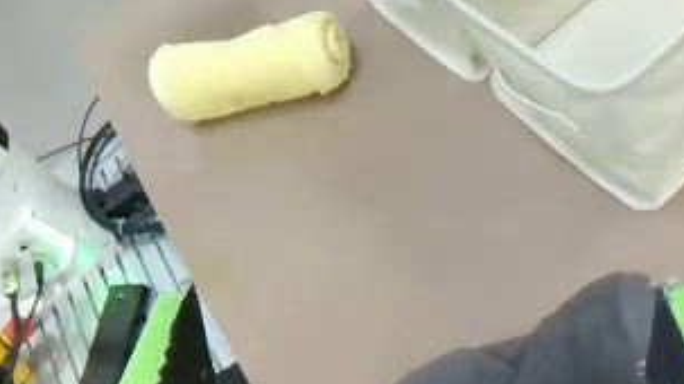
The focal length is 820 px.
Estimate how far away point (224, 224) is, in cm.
78.7
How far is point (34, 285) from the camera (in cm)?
100.4
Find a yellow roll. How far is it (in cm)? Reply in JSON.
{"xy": [292, 59], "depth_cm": 80.6}
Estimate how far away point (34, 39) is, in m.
3.098
